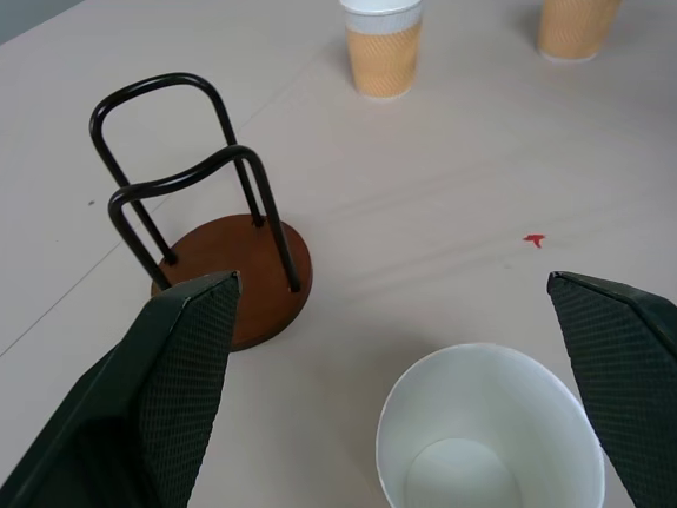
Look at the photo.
Query: what's the real distance the point at (403, 134) to the point at (310, 287)
Use cm. Tell me briefly.
Result: Around 16.2 centimeters, point to point.
Query: Looking at this photo, what's the depth of the point at (376, 290), in cm? Tell me briefly.
Result: Close to 29.1 centimeters.
Query: From this vantage point, how far off is the point at (415, 325), in cm? Tell me briefly.
Result: Looks like 27.2 centimeters.
Query: how far away is the point at (310, 287) from the camera in this shot
Use cm. Tell me briefly.
Result: Roughly 29.7 centimeters from the viewpoint.
Query: the depth at the point at (403, 134), in cm? Tell me briefly.
Result: Around 38.1 centimeters.
Query: Pick the nearer of the point at (445, 239) and the point at (455, 349). Tell me briefly.
Result: the point at (455, 349)
Query: I'd like the distance from the camera to the point at (437, 169). Use cm. Tell me briefly.
Result: I'd say 35.0 centimeters.
Query: Length of the straight line joining the point at (445, 239) and the point at (437, 169), in cm? Tell me briefly.
Result: That's roughly 6.9 centimeters.
